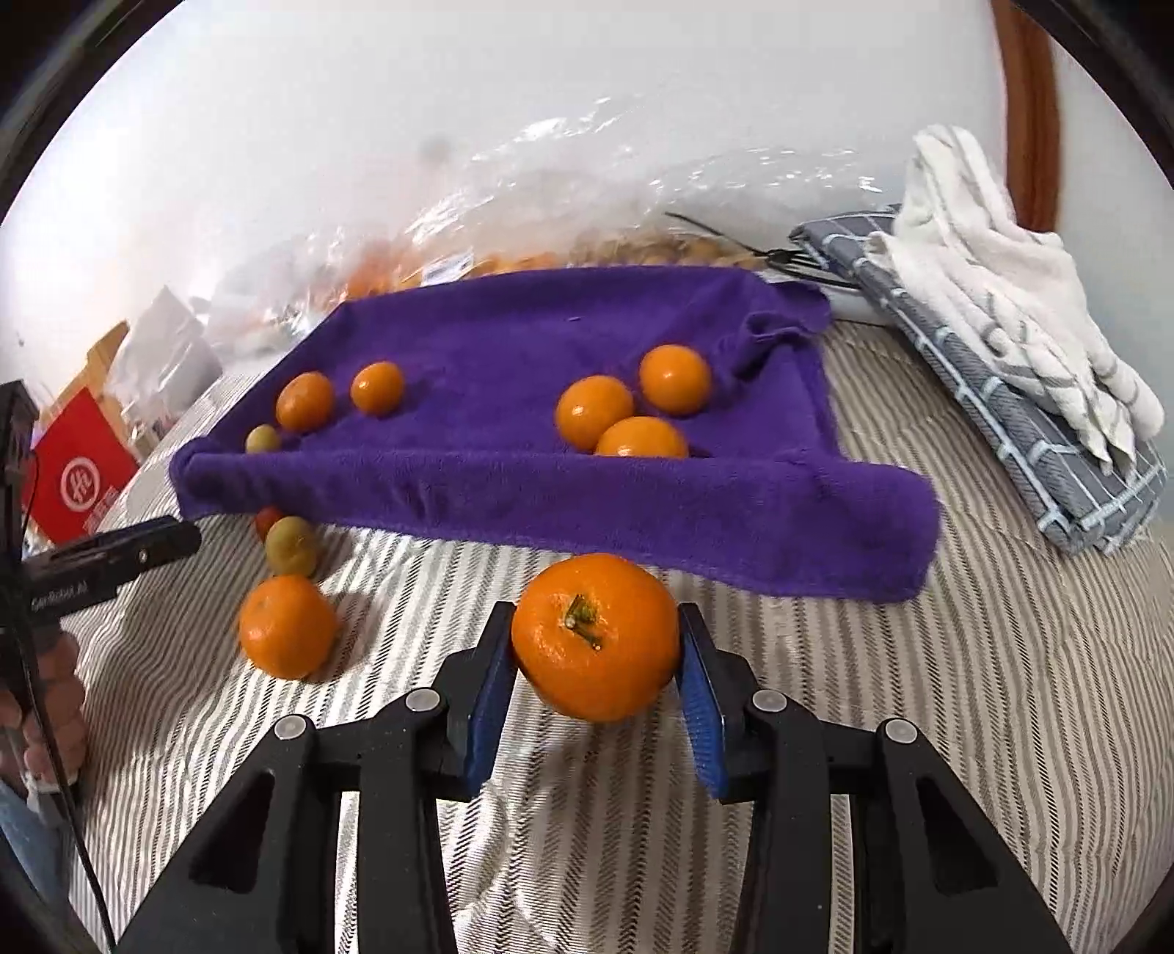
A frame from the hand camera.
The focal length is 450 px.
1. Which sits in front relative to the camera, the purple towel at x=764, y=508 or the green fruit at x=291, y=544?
The purple towel.
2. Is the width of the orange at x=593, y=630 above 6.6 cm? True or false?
False.
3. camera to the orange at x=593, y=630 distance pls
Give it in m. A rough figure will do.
About 0.10 m.
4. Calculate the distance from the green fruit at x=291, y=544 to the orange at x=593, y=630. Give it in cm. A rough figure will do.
About 14 cm.
